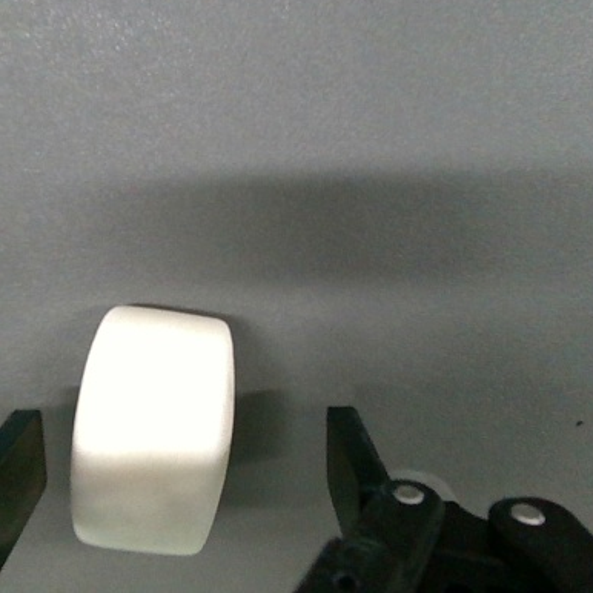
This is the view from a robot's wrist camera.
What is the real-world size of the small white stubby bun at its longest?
2.3 in.

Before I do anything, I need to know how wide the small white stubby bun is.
1.4 in.

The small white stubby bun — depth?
5.3 in.

